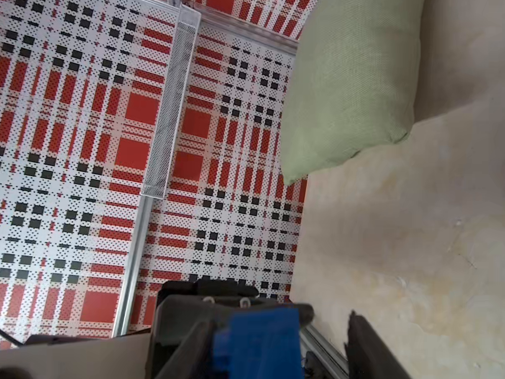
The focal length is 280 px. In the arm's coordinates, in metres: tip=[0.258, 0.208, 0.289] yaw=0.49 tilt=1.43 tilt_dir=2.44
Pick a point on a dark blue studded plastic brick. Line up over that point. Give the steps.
Dark blue studded plastic brick: pixel (259, 368)
Going straight down, the gripper lands: right of the image
Error right in the image ~ 0.016 m (measured parallel to the ground, though from here the point appears left of the landing spot)
Error up in the image ~ -0.011 m
Image right, in the arm's axes = (cos(yaw), sin(yaw)) = (cos(0.49), sin(0.49)) = (0.882, 0.471)
Image up, in the arm's axes = (-sin(yaw), cos(yaw)) = (-0.471, 0.882)
Move = error right * image right + error up * image up = 0.016 * (0.882, 0.471) + (-0.011) * (-0.471, 0.882) = (0.019, -0.002) m
New position = tip + move = (0.258, 0.208) + (0.019, -0.002) = (0.277, 0.206) m
Distance to move = sqrt(0.019**2 + (-0.002)**2) = 0.019 m
Lined up before the move (within 0.02 m)? 0.019 < 0.02, so yes
